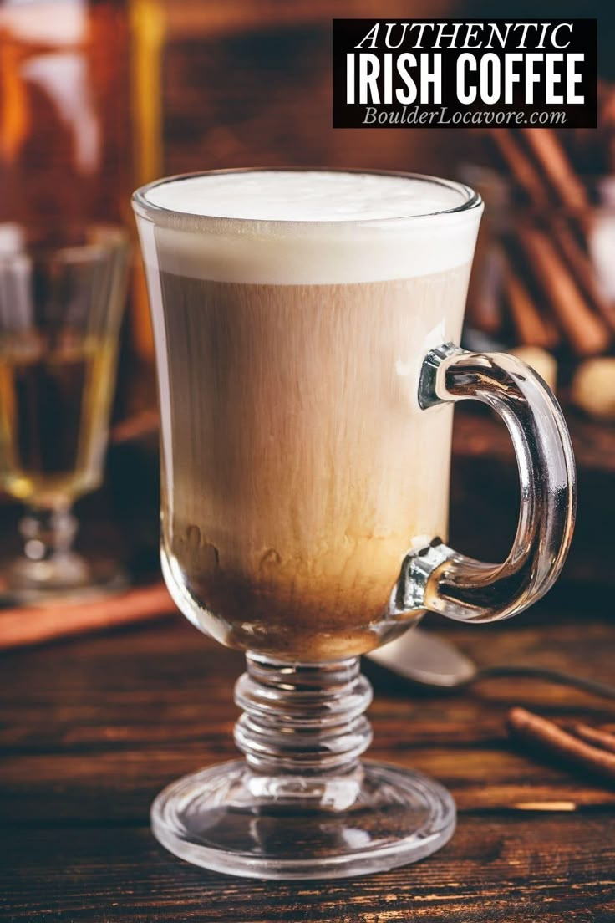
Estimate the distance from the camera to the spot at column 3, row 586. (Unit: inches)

Approx. 25.4 in.

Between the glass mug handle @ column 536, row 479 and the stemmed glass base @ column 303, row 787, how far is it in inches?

Approx. 3.7 in.

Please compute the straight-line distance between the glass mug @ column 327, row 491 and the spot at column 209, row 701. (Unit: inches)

Approx. 4.8 in.

